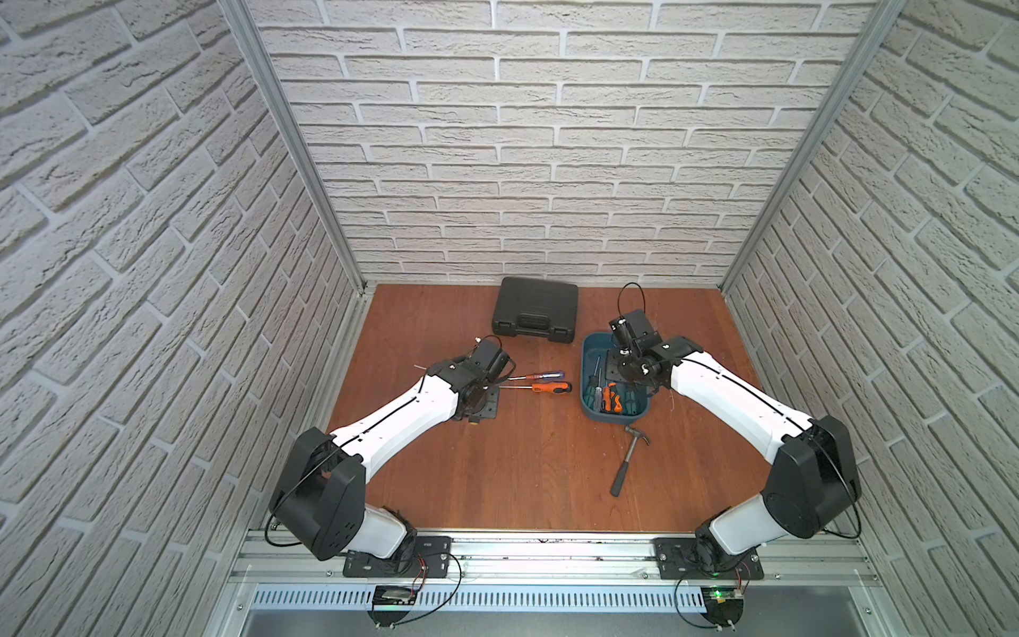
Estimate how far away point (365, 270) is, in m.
1.237
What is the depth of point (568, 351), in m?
1.075
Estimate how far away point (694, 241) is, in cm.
114.7
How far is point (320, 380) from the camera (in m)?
1.057
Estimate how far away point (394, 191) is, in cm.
102.1
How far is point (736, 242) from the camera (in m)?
1.144
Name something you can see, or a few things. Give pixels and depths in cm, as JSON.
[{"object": "black plastic tool case", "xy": [516, 297], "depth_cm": 116.4}, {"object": "claw hammer black handle", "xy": [617, 486], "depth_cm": 84.4}]
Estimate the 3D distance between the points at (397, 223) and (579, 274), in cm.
57.4
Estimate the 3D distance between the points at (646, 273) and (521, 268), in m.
0.403
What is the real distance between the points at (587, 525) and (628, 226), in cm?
78.0
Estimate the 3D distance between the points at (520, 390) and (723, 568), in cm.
54.5
